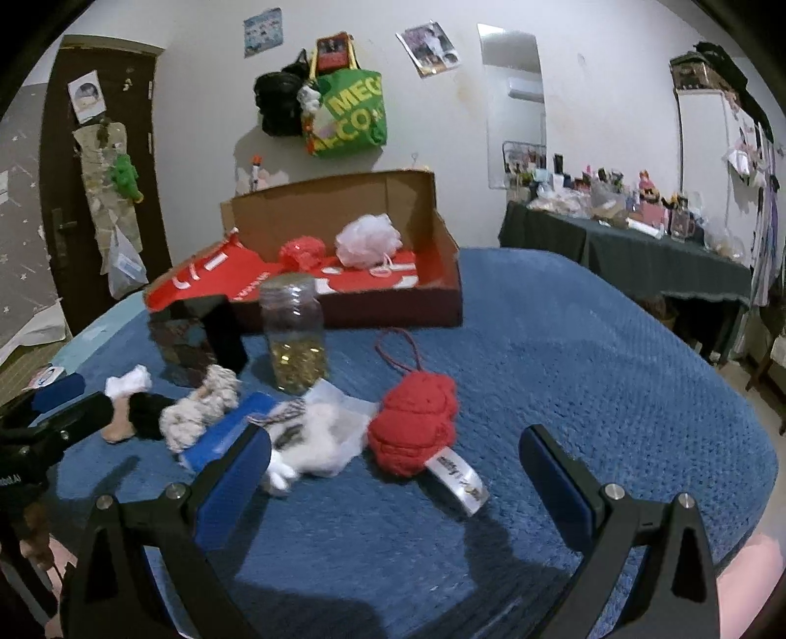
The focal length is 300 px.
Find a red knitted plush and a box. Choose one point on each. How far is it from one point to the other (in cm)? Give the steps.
Red knitted plush: at (413, 426), depth ≈ 13.8 cm
Box: at (268, 218), depth ≈ 45.8 cm
Gap across the image ≈ 33.8 cm
Depth gap = 45.8 - 13.8 = 32.0 cm
Total distance = sqrt(gap across the image^2 + depth gap^2) = sqrt(33.8^2 + 32.0^2) = 46.5 cm
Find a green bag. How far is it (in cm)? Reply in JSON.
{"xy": [348, 123], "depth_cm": 92.5}
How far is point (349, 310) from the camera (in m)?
0.26
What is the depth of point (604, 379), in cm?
18.8
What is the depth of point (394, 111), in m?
1.02
